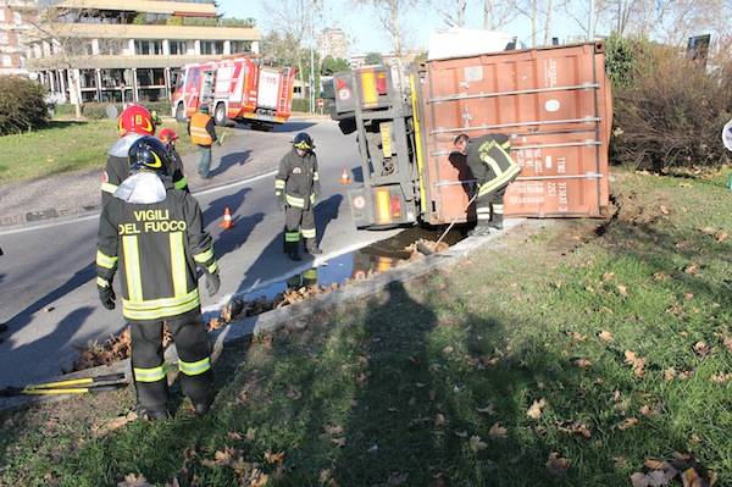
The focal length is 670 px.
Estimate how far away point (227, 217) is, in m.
10.367
